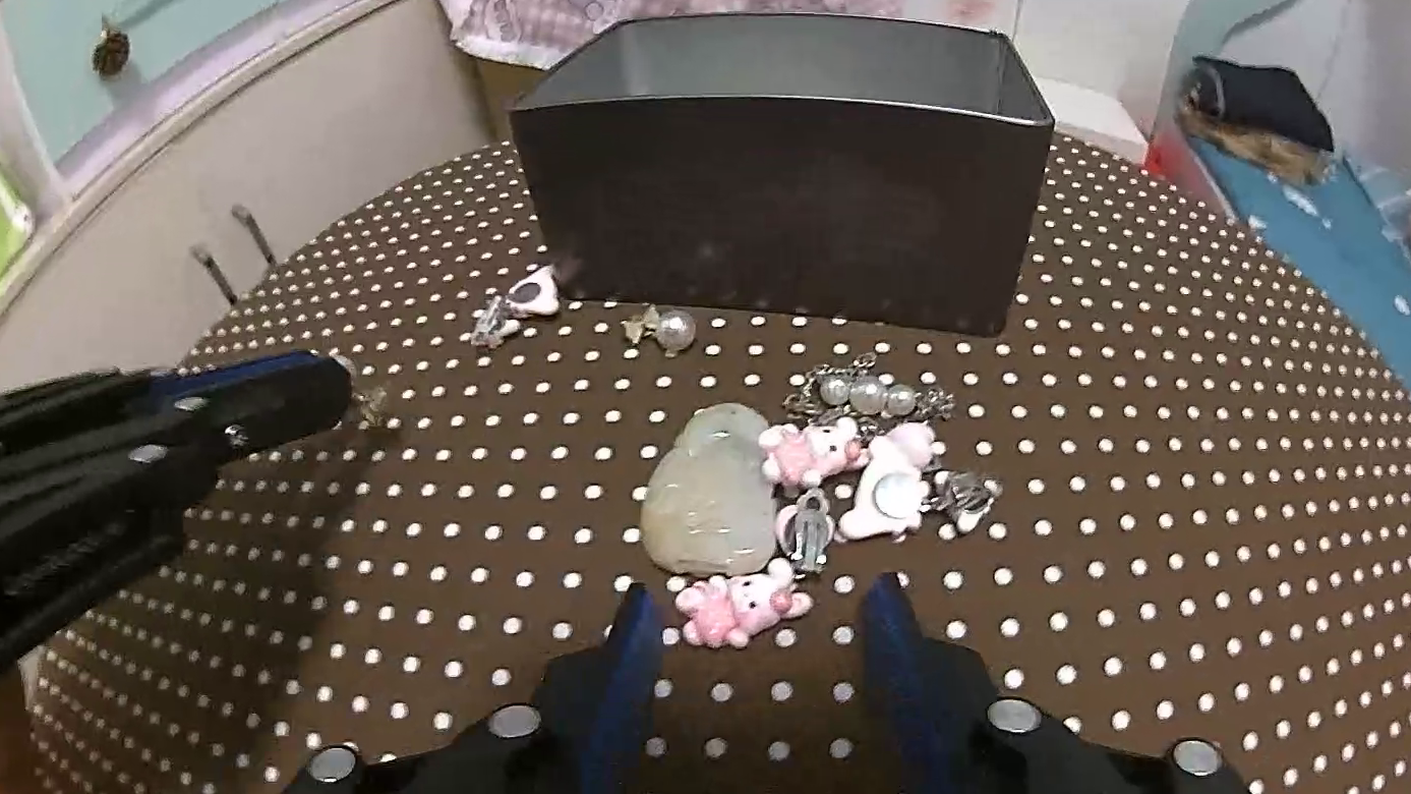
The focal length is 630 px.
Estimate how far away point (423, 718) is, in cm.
11.5
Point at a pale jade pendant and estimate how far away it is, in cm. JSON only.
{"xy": [708, 508], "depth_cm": 13.5}
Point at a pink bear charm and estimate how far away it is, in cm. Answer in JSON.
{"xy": [738, 606], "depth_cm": 12.4}
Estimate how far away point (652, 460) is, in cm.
15.5
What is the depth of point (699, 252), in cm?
17.3
